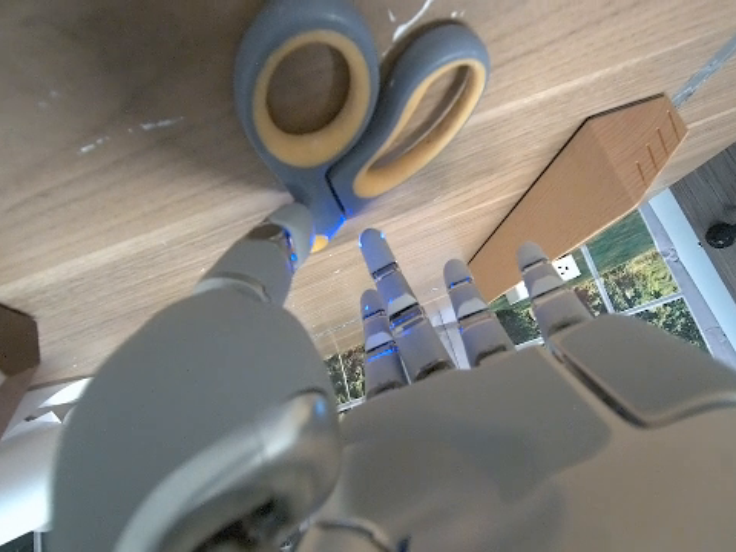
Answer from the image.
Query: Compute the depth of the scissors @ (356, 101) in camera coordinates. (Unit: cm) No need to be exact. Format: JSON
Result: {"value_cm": 12}
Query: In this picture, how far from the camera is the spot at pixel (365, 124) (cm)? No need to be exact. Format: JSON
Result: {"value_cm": 13}
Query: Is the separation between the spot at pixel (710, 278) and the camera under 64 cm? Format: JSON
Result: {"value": false}
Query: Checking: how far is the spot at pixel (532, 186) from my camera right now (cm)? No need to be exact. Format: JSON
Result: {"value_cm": 26}
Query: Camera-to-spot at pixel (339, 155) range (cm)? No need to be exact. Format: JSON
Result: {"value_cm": 13}
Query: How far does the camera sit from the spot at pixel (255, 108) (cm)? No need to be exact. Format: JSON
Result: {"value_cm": 11}
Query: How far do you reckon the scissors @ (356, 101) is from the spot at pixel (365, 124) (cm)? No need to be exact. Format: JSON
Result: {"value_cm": 1}
